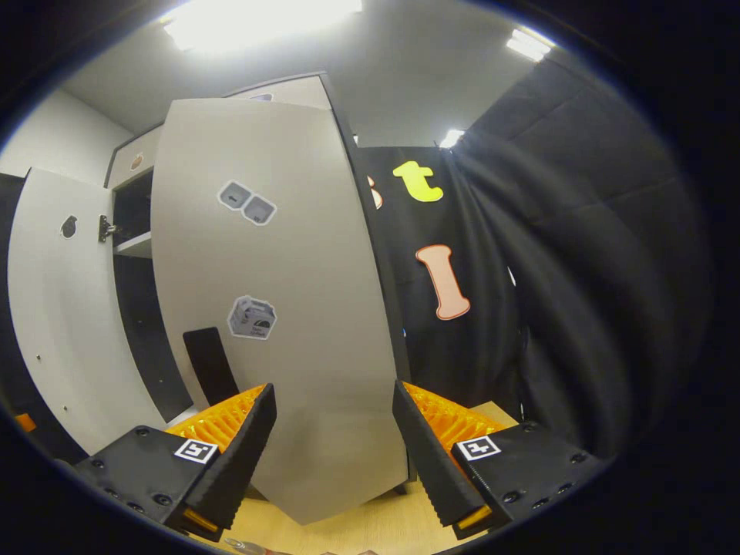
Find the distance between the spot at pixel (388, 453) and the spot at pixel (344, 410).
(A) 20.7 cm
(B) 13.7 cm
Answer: (B) 13.7 cm
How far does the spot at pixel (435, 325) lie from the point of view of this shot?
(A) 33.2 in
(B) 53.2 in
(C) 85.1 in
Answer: (A) 33.2 in
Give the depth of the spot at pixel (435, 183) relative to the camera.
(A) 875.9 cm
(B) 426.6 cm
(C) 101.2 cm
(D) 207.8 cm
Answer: (C) 101.2 cm
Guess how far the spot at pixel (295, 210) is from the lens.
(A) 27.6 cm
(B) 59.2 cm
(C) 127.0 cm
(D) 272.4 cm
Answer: (A) 27.6 cm
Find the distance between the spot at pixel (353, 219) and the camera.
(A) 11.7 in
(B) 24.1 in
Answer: (A) 11.7 in
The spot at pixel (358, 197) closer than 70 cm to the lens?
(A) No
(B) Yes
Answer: (B) Yes
